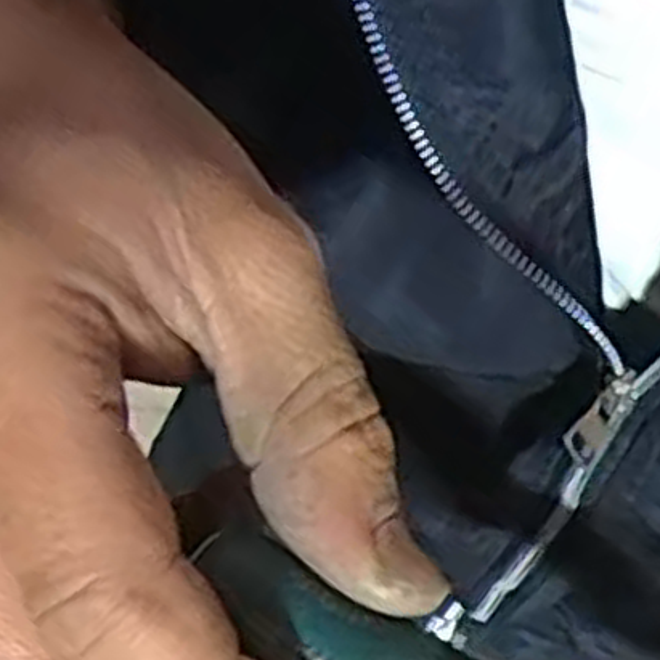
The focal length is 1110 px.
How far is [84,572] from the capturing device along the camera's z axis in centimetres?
12.7

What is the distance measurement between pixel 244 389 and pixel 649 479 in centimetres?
18.9

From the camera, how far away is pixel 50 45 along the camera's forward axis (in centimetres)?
17.6

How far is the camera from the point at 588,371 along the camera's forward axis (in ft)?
1.10

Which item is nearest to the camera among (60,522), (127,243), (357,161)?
(60,522)

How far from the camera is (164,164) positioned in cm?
15.8

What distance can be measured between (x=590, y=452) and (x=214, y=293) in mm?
193

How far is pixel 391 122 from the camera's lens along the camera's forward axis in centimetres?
31.8

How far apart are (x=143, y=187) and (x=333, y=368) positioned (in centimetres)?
3.7

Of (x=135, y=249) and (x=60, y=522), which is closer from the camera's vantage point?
(x=60, y=522)

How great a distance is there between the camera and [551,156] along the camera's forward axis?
0.29 metres

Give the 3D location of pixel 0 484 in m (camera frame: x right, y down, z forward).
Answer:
(-0.040, 0.019, 0.130)

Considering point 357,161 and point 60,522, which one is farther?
point 357,161

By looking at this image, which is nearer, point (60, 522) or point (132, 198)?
point (60, 522)

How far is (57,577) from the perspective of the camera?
0.419 ft

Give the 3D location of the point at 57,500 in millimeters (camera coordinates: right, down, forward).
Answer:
(-33, 20, 128)

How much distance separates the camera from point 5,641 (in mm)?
146

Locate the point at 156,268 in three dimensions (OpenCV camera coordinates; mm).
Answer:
(-24, -8, 153)

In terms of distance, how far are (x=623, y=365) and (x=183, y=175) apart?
0.17 metres

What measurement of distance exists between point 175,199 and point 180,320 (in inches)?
0.67

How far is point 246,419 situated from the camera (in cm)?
15.8

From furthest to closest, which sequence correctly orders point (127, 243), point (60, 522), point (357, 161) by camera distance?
1. point (357, 161)
2. point (127, 243)
3. point (60, 522)
